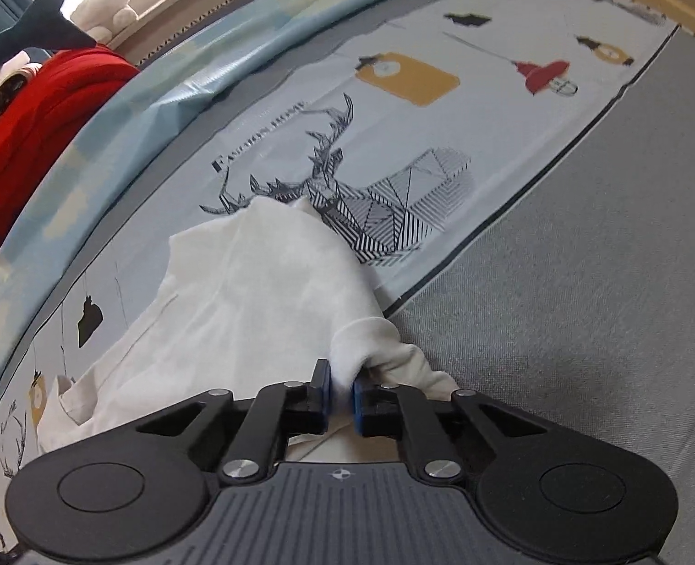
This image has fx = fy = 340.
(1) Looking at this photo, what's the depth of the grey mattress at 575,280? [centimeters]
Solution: ~18.0 cm
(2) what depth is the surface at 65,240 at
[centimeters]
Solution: ~40.8 cm
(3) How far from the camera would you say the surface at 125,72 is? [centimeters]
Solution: ~46.5 cm
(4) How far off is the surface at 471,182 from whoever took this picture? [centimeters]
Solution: ~23.3 cm
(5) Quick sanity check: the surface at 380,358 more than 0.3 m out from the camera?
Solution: no
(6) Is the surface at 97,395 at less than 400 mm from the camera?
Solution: yes
